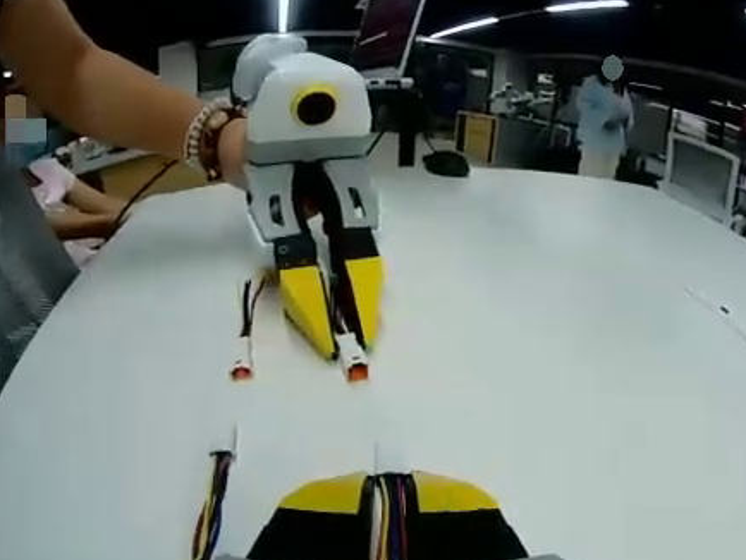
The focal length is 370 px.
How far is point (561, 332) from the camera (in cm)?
20.4
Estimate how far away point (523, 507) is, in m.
0.11
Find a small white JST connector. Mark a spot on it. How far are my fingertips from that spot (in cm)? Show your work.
Where the fingertips would meet: at (411, 464), depth ≈ 12.8 cm
Small white JST connector: at (354, 363), depth ≈ 17.1 cm
Ahead = object depth - fingertip depth = 17.1 - 12.8 = 4.3 cm
Right of the fingertips ≈ -2.4 cm
Down from the fingertips ≈ -3.3 cm
Distance = √(ahead² + right² + down²) = √(4.3² + (-2.4)² + (-3.3)²) = 5.9 cm
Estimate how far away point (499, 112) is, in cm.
432.6
